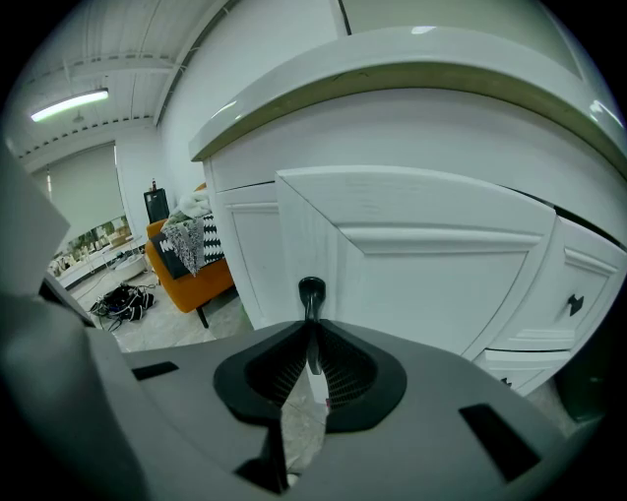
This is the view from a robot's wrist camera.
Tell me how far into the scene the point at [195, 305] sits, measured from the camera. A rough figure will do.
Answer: About 0.61 m
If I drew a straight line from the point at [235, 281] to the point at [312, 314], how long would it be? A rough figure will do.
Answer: About 0.42 m
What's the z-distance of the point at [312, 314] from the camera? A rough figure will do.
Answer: About 0.10 m
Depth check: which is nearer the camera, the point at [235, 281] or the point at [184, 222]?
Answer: The point at [235, 281]
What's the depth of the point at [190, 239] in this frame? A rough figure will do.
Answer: About 0.54 m
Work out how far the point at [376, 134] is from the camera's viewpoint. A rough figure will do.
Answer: About 0.12 m
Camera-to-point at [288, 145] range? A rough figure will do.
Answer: About 0.18 m
